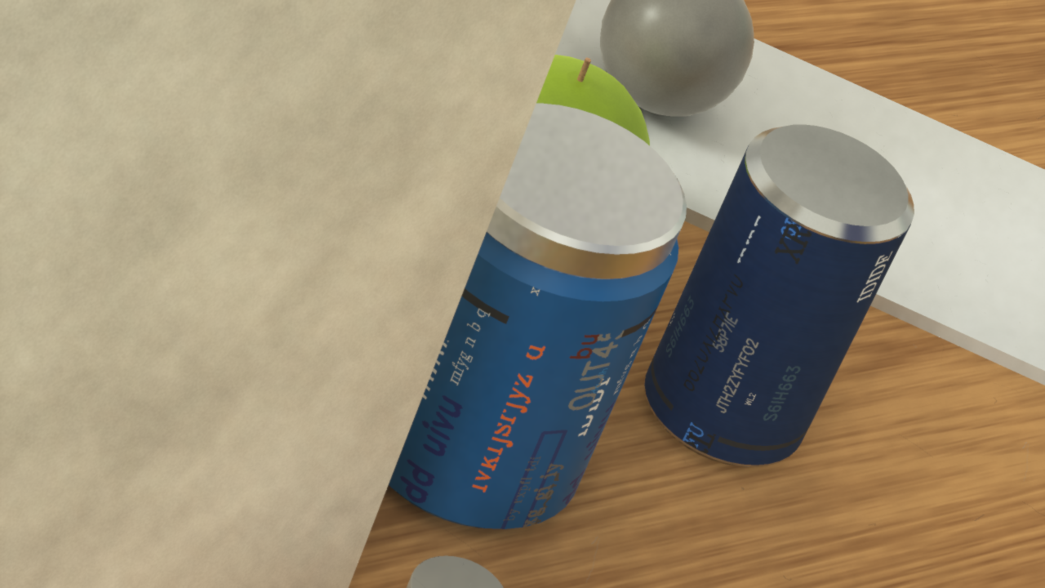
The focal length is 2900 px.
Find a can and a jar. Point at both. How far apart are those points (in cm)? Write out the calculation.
Can: pixel (777, 294), depth ≈ 105.8 cm
Jar: pixel (544, 324), depth ≈ 97.5 cm
Gap across the image ≈ 8.6 cm
Depth gap = 105.8 − 97.5 = 8.3 cm
Straight-line distance = √(gap across the image² + depth gap²) = √(8.6² + 8.3²) = 12.0 cm
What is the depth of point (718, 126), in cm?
127.8
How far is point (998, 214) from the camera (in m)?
1.29
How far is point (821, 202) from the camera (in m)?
1.04
